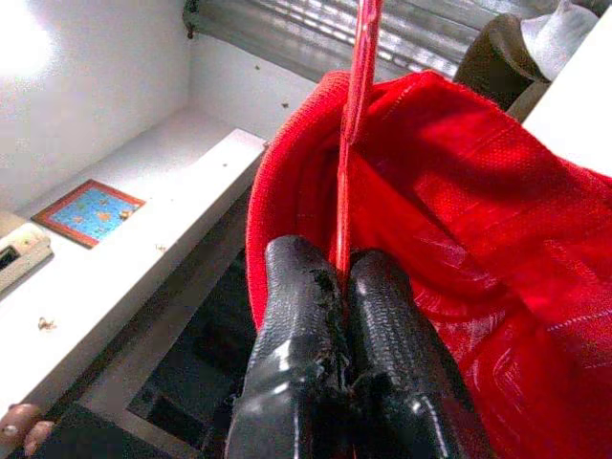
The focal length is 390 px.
How far is point (499, 262) away from point (285, 143)?
A. 6.2 cm
B. 12.4 cm
C. 8.8 cm
C
Could you estimate how far point (285, 143) is from the camera?
A. 18.7 cm
B. 11.7 cm
C. 30.1 cm
B
is point (499, 262) nearer to camera compared to point (339, 319)
A. No
B. Yes
A
What's the z-distance of point (422, 201) from the camera?
A. 13.6 cm
B. 68.6 cm
C. 40.0 cm
D. 23.3 cm
A
Estimate how far from the lens point (324, 273) is.
A. 28.5 cm
B. 11.7 cm
C. 18.3 cm
D. 7.5 cm
D
Distance of point (394, 163) from camera < 5.4 cm?
A. Yes
B. No
B
How far off is point (524, 137) from whoever took this picture?
A. 7.5 cm
B. 11.0 cm
B
